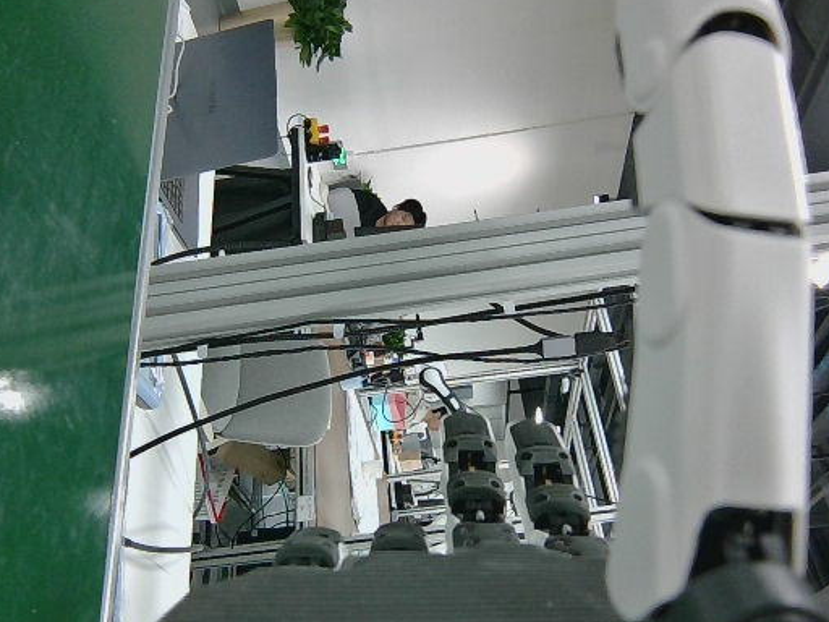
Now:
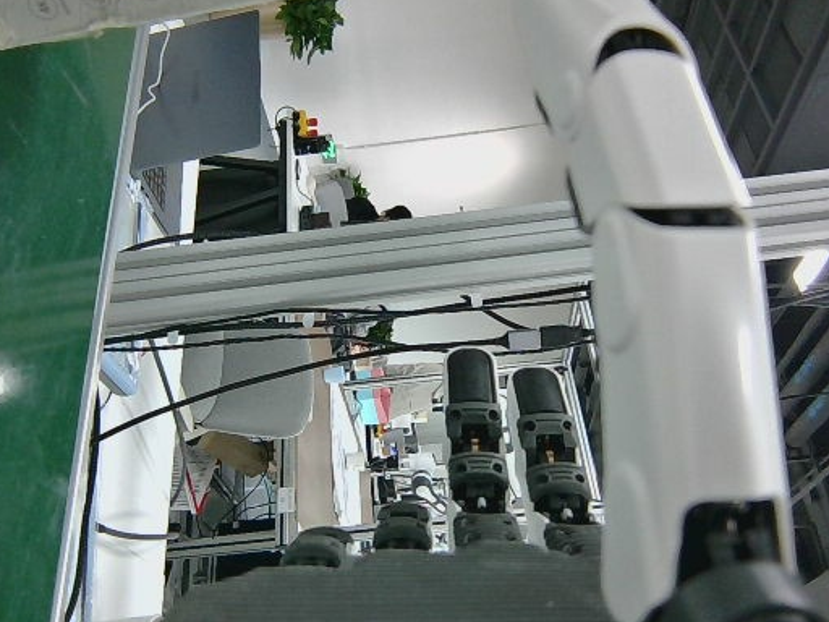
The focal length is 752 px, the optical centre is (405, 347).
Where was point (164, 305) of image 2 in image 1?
[192, 319]
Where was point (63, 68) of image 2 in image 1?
[95, 84]
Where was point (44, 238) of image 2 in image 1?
[82, 257]
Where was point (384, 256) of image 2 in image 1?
[414, 265]
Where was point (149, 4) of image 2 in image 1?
moved
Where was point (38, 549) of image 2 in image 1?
[84, 575]
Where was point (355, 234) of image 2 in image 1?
[384, 243]
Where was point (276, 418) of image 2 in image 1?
[294, 427]
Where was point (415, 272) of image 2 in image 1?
[446, 281]
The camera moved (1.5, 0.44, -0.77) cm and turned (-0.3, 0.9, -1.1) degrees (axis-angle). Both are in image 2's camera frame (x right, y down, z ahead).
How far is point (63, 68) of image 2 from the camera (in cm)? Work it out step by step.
In image 1: (95, 84)
Lens distortion: small
With the camera's turn undone = (95, 84) rotated by (0.3, -0.9, 1.1) degrees = (86, 72)
Shift in x = 86 - 63 = 23 px
Pixels from centre = 86 - 405 = -319 px
Depth = (focal length * move right - pixels from centre * move ahead) / shift = (752 * 1.5 - (-319) * (-0.77)) / 23 = (1128 - 245.63) / 23 = 882.37 / 23 = 38.4 cm
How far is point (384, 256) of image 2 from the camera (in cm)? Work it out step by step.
In image 1: (414, 265)
Lens distortion: small
With the camera's turn undone = (414, 265) rotated by (0.3, -0.9, 1.1) degrees = (404, 261)
Shift in x = 404 - 384 = 20 px
Pixels from centre = 404 - 405 = -1 px
Depth = (focal length * move right - pixels from centre * move ahead) / shift = (752 * 1.5 - (-1) * (-0.77)) / 20 = (1128 - 0.77) / 20 = 1127.23 / 20 = 56.4 cm
